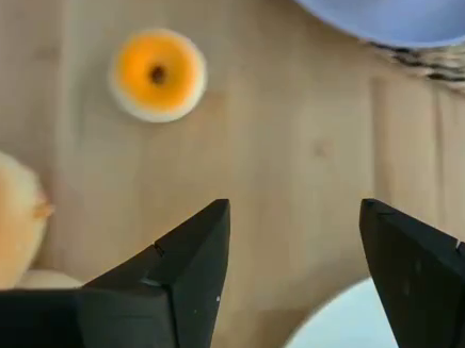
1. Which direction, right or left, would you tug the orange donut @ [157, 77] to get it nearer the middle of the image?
right
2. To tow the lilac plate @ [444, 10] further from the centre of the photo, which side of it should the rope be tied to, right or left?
right
